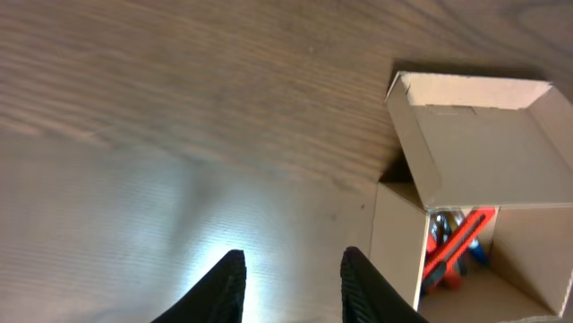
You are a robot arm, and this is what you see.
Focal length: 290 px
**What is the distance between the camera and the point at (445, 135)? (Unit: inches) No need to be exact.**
Its depth is about 12 in.

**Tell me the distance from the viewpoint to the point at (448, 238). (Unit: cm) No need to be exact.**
I'd say 34 cm.

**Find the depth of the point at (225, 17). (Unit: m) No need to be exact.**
0.29 m, roughly.

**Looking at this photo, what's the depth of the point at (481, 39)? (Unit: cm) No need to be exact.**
Maybe 34 cm.

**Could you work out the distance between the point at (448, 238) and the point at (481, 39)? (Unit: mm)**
About 240 mm, straight-line.

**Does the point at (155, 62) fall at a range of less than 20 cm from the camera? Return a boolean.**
false

